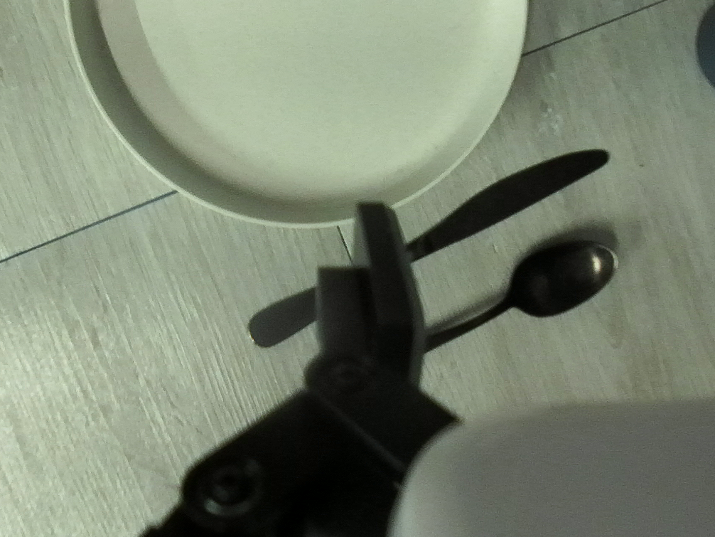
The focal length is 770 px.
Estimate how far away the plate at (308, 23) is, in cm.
42.3
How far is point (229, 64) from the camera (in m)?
0.431
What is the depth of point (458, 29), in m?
0.447
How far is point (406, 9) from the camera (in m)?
0.443
